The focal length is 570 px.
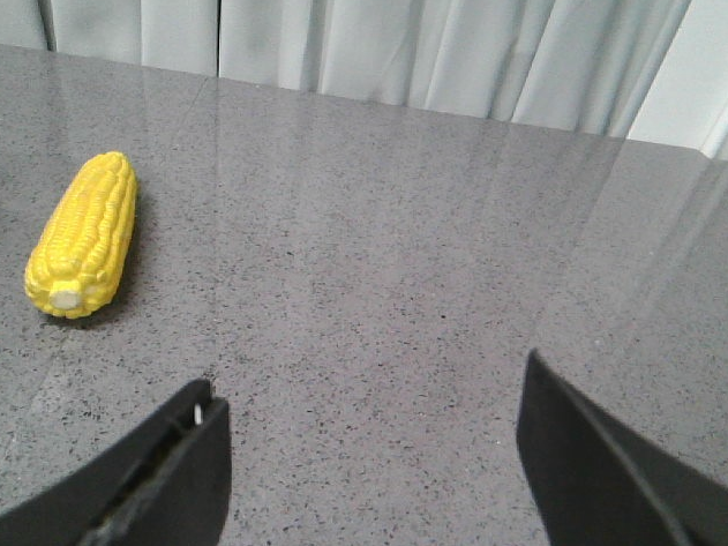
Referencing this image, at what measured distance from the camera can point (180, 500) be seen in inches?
3.61

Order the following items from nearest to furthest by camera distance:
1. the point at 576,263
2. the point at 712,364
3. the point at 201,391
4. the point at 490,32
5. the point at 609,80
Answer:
the point at 201,391 < the point at 712,364 < the point at 576,263 < the point at 490,32 < the point at 609,80

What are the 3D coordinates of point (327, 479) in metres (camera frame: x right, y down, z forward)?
(-0.019, 0.104, 0.290)

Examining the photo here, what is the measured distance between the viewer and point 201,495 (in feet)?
0.33

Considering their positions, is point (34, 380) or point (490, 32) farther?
point (490, 32)

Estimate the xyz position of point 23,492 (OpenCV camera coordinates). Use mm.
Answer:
(-153, 98, 258)

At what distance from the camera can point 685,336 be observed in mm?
439

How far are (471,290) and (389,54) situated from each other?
0.39 metres

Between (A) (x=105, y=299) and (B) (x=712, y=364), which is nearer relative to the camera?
(A) (x=105, y=299)

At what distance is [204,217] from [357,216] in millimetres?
129

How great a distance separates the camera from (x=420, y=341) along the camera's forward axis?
1.256ft

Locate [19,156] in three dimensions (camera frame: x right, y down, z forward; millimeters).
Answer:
(-293, -99, 482)

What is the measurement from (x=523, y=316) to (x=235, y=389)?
21.8cm

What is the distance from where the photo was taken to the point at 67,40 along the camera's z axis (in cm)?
67.5

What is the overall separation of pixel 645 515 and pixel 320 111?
65.2 cm

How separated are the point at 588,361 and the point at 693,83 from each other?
21.25 inches

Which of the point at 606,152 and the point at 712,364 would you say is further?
the point at 606,152

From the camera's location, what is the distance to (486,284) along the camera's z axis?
449mm

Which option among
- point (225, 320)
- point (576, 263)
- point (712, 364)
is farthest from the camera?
point (576, 263)

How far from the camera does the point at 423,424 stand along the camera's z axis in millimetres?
328

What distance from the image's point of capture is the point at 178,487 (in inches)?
3.58

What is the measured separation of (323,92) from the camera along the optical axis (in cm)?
72.4

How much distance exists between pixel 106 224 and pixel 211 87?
0.38 metres
